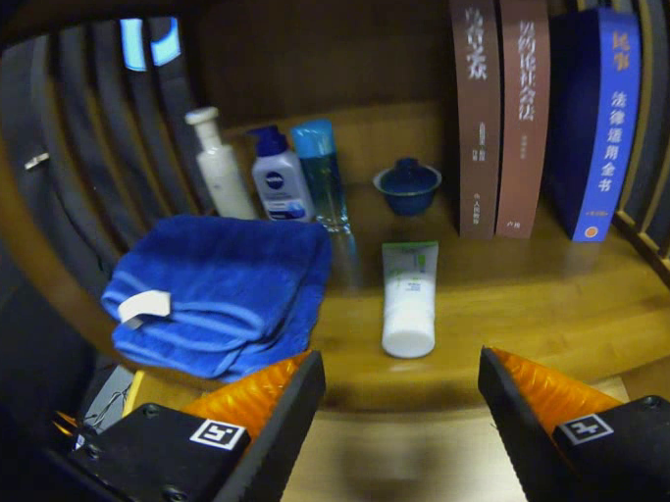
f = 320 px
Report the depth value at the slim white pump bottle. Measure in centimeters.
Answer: 33.3 centimetres
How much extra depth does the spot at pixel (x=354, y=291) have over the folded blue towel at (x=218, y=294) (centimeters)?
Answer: 6.4 centimetres
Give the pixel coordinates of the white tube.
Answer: (x=409, y=299)
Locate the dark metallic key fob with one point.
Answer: No dark metallic key fob in this image
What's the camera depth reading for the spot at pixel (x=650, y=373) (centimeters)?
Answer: 13.2 centimetres
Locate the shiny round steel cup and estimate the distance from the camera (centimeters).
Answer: Not in frame
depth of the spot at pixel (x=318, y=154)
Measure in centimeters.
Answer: 30.1 centimetres
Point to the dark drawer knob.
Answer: Not in frame
